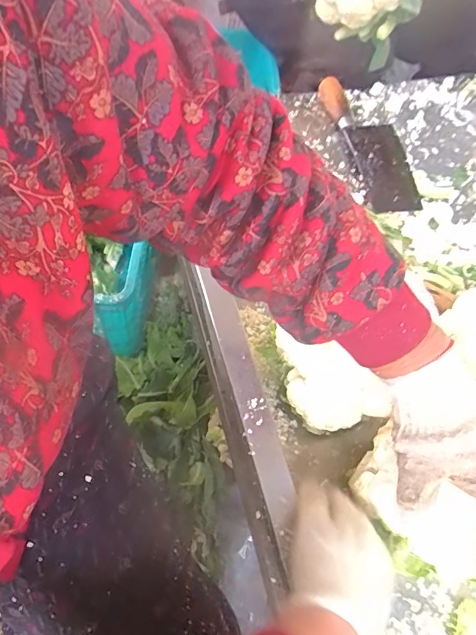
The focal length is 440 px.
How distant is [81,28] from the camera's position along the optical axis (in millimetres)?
169

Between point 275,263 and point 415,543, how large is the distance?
28.2cm

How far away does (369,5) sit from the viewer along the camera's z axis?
27.54 inches

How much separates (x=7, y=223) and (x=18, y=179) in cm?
2.1

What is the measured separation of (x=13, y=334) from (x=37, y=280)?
2.9cm

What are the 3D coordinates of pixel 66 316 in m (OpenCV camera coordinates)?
(-0.096, 0.000, 0.229)

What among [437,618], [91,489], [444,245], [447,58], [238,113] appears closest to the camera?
[238,113]

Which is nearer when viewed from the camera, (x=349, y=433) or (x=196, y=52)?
(x=196, y=52)

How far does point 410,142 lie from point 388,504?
24.19 inches

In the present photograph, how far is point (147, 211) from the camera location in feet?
0.866

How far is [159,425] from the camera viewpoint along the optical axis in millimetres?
819

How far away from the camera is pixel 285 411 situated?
1.697 feet

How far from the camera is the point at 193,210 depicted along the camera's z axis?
0.301m

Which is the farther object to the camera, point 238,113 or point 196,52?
point 238,113

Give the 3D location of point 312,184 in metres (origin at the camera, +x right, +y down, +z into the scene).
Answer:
(0.047, -0.090, 0.318)

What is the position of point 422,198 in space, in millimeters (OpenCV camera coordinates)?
(273, -180, 736)

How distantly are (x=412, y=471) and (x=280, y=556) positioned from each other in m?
0.137

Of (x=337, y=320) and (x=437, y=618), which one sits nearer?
(x=337, y=320)

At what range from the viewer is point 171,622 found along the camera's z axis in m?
0.305

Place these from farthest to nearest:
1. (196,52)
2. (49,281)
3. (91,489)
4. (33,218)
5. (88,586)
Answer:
(91,489)
(88,586)
(196,52)
(49,281)
(33,218)

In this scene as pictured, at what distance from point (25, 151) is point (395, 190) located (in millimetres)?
662

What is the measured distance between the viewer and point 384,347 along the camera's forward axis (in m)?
0.350

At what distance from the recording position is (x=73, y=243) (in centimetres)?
19.9
